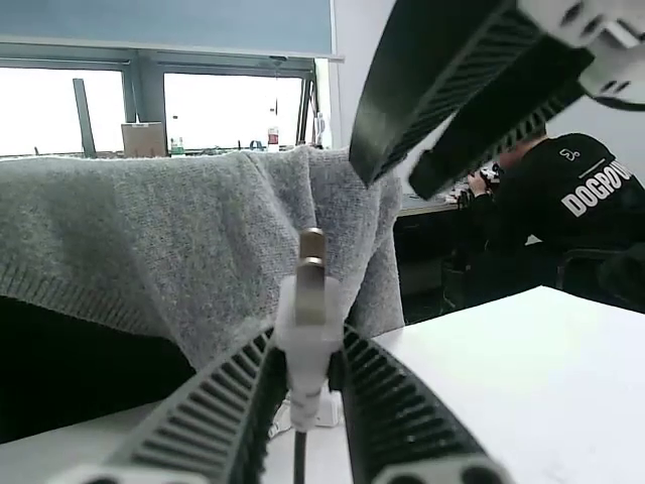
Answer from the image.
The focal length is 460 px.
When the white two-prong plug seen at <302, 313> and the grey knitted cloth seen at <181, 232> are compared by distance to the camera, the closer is the white two-prong plug.
